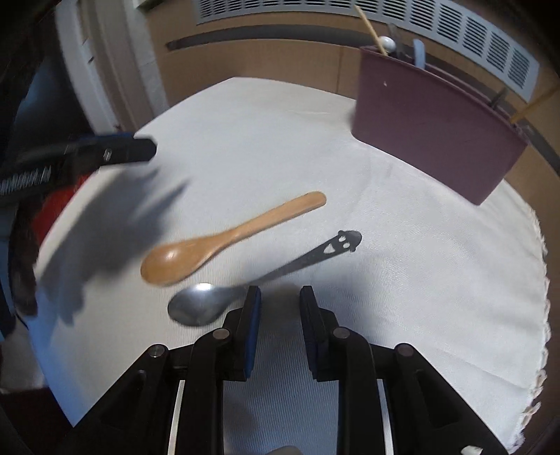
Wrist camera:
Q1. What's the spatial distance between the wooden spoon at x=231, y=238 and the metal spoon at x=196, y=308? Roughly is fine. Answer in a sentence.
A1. The segment joining the wooden spoon at x=231, y=238 and the metal spoon at x=196, y=308 has a length of 5 centimetres.

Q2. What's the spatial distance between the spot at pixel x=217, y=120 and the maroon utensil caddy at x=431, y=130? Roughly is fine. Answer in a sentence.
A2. The segment joining the spot at pixel x=217, y=120 and the maroon utensil caddy at x=431, y=130 has a length of 24 centimetres.

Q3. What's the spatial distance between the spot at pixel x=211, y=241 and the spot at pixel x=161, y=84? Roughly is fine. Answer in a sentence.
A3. The segment joining the spot at pixel x=211, y=241 and the spot at pixel x=161, y=84 has a length of 61 centimetres.

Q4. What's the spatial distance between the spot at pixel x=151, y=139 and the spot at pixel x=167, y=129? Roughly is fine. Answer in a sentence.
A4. The segment joining the spot at pixel x=151, y=139 and the spot at pixel x=167, y=129 has a length of 15 centimetres.

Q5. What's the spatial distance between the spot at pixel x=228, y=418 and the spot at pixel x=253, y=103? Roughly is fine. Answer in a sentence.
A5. The segment joining the spot at pixel x=228, y=418 and the spot at pixel x=253, y=103 has a length of 33 centimetres.

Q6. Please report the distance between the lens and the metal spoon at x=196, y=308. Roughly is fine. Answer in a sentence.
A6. Seen from the camera, the metal spoon at x=196, y=308 lies at a depth of 12 centimetres.

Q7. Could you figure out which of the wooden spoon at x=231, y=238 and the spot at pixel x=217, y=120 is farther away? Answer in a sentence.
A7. Between the wooden spoon at x=231, y=238 and the spot at pixel x=217, y=120, the greater distance from the camera belongs to the spot at pixel x=217, y=120.

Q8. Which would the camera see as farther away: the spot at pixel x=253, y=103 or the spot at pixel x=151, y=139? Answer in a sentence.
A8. For the spot at pixel x=253, y=103 versus the spot at pixel x=151, y=139, the deeper object is the spot at pixel x=253, y=103.

